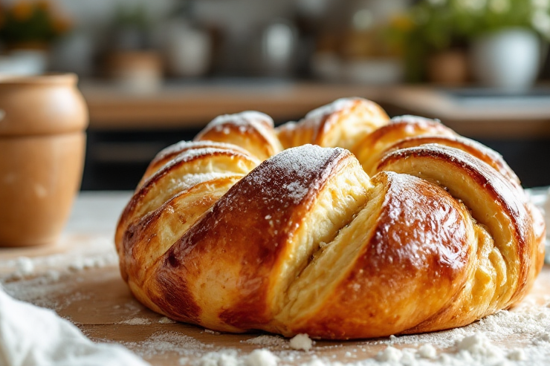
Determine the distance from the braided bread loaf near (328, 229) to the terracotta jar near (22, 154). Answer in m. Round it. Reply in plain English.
A straight line from the braided bread loaf near (328, 229) to the terracotta jar near (22, 154) would be 0.28 m long.

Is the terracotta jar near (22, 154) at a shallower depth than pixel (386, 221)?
no

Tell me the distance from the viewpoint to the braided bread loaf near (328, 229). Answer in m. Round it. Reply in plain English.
Measured from the camera, the braided bread loaf near (328, 229) is 0.76 m away.

